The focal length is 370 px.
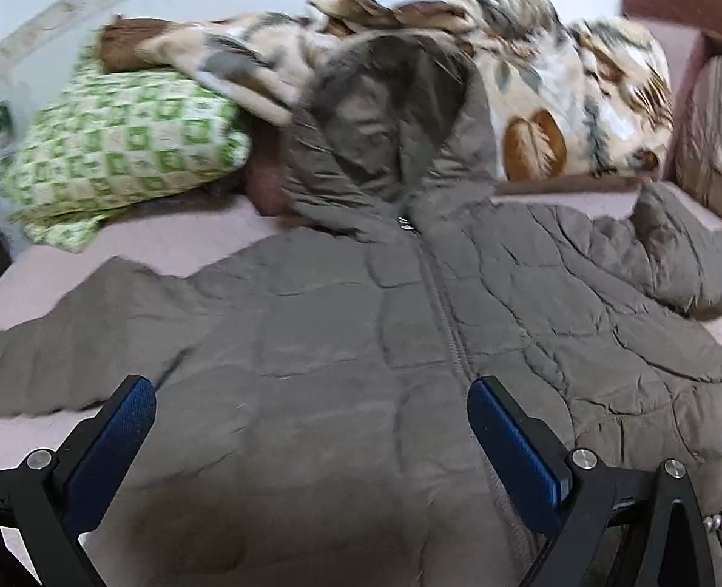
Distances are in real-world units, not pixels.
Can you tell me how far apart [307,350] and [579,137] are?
52.0 cm

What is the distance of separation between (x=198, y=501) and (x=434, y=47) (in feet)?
1.617

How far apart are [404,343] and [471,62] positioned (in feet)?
1.182

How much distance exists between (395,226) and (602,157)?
1.275 feet

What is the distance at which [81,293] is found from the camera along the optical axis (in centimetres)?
33.2

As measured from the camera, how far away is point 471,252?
0.384 m

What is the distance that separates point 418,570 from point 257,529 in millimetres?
90

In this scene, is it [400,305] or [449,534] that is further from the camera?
[400,305]

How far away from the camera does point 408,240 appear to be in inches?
16.35

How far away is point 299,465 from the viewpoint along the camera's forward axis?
8.14 inches

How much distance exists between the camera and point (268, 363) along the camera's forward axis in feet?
0.912

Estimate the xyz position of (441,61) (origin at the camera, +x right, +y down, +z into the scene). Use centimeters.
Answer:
(10.7, -27.8, 38.5)

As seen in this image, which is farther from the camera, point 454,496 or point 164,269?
point 164,269

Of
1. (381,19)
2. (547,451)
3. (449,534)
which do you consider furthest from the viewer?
(381,19)

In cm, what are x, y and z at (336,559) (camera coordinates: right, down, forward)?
(-0.8, 13.9, 15.8)

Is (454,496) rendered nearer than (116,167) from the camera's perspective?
Yes

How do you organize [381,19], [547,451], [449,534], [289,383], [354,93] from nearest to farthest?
[547,451]
[449,534]
[289,383]
[354,93]
[381,19]

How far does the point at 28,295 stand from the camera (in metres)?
0.417

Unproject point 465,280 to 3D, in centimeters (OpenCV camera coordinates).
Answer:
(10.1, -1.1, 35.1)

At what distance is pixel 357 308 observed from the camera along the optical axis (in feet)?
1.084

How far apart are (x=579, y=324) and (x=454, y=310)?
0.114 metres

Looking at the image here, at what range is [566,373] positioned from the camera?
0.808 ft

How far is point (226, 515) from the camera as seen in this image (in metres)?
0.178
